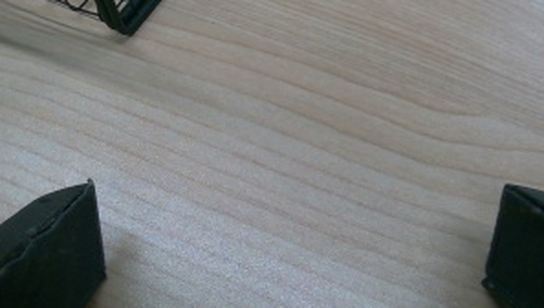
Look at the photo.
point <328, 98> camera distance ... 12.0 cm
more distant: point <275, 41> or point <431, 275> ... point <275, 41>
depth reading for point <233, 285> ... 9.3 cm
d(point <187, 90>, point <233, 285>) ... 6.0 cm
more distant of point <110, 222> / point <187, 90> ... point <187, 90>
